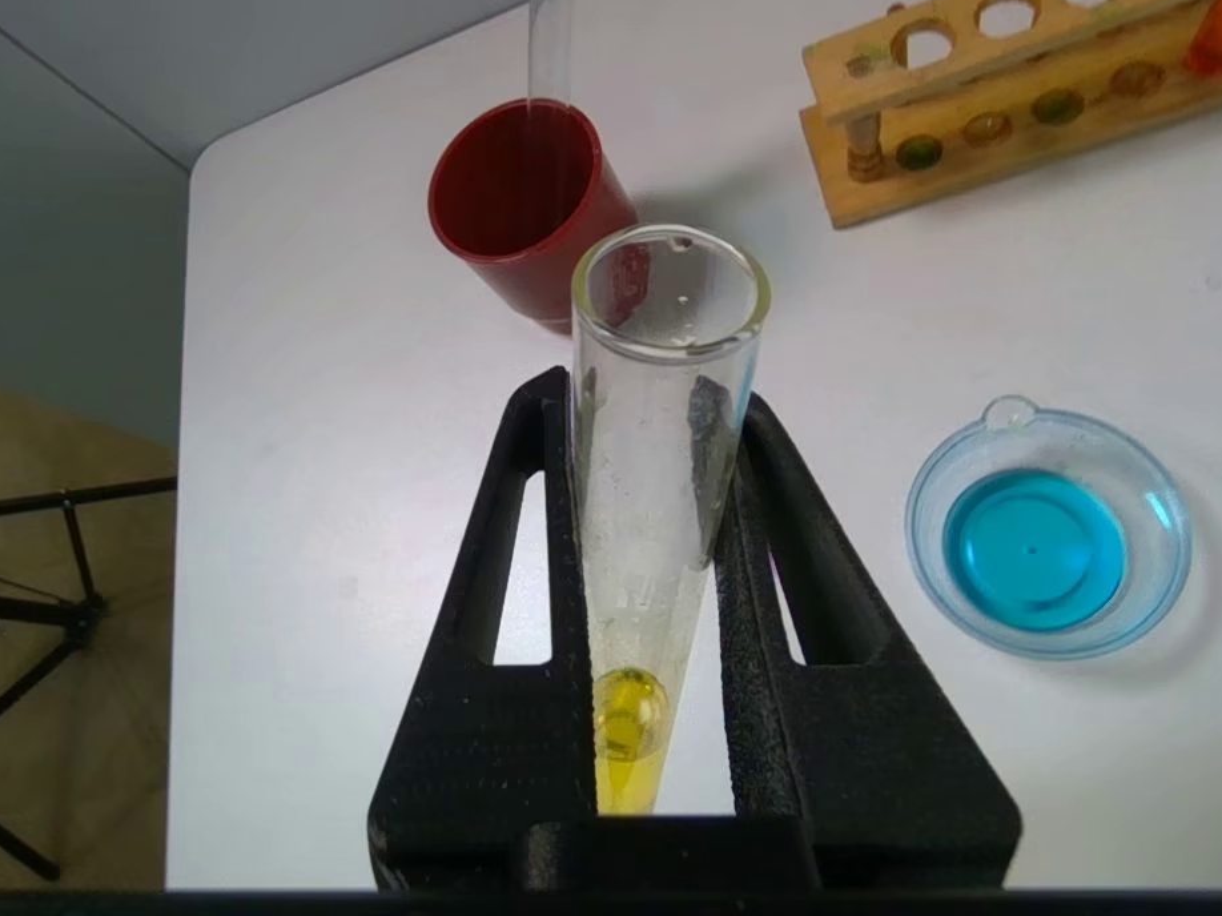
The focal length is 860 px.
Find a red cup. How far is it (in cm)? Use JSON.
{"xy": [526, 195], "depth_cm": 43.6}
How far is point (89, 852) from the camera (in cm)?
139.5
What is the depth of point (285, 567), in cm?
46.8
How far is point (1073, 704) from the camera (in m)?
0.32
